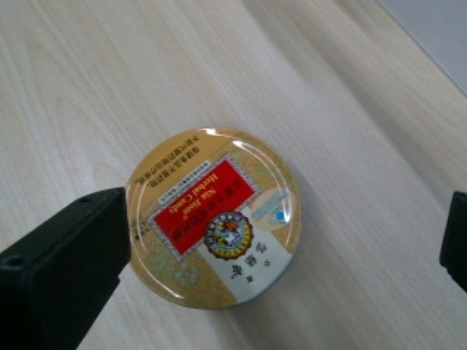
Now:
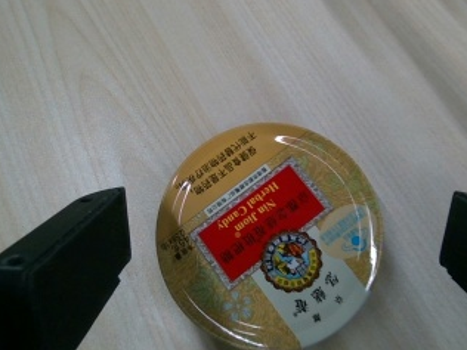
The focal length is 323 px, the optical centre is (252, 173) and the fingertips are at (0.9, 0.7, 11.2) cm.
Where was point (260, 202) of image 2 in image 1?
[203, 190]
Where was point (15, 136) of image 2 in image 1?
[1, 152]
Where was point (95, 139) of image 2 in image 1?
[70, 151]
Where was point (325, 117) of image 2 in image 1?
[264, 122]
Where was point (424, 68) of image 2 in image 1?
[345, 77]
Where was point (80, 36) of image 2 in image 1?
[56, 65]
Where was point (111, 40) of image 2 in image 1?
[82, 67]
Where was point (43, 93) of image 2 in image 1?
[25, 115]
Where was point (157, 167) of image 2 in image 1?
[123, 170]
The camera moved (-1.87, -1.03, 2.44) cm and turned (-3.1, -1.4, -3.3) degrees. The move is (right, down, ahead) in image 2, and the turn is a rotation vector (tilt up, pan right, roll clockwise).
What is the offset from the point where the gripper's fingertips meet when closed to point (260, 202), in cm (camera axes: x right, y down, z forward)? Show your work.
Match in image 1: (203, 190)
Lens distortion: small
With the camera's turn undone = (203, 190) rotated by (3.1, 1.4, 3.3) degrees = (211, 170)
Shift in x = 211 - 260 = -49 px
Pixels from centre = 211 - 252 = -41 px
Depth = (focal length × move right - pixels from centre × move ahead) / shift = (323 × (-1.87) - (-41) × 2.44) / (-49) = (-604.01 - (-100.04)) / (-49) = -503.97 / (-49) = 10.3 cm
Right of the camera = (x - centre x) × depth / focal length = (260 - 252) × 10.3 / 323 = 0.3 cm
Down from the camera = (y - centre y) × depth / focal length = (202 - 173) × 10.3 / 323 = 0.9 cm
From the fingertips = (right, down, depth) - fingertips = (0.3, 0.9, 10.3) - (0.9, 0.7, 11.2) = (-0.6, 0.2, -0.9) cm
Between the fingers? yes
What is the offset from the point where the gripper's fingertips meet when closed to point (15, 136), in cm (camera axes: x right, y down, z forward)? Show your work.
Match in image 1: (1, 152)
Lens distortion: small
With the camera's turn undone = (1, 152) rotated by (3.1, 1.4, 3.3) degrees = (14, 121)
Shift in y = 121 - 136 = -15 px
Pixels from centre = 121 - 173 = -52 px
Depth = (focal length × move down - pixels from centre × move ahead) / shift = (323 × (-1.03) - (-52) × 2.44) / (-15) = (-332.69 - (-126.88)) / (-15) = -205.81 / (-15) = 13.7 cm
Right of the camera ≈ -10.2 cm
Down from the camera ≈ -1.6 cm
From the fingertips = (right, down, depth) - fingertips = (-10.2, -1.6, 13.7) - (0.9, 0.7, 11.2) = (-11.1, -2.3, 2.5) cm
Between the fingers? no
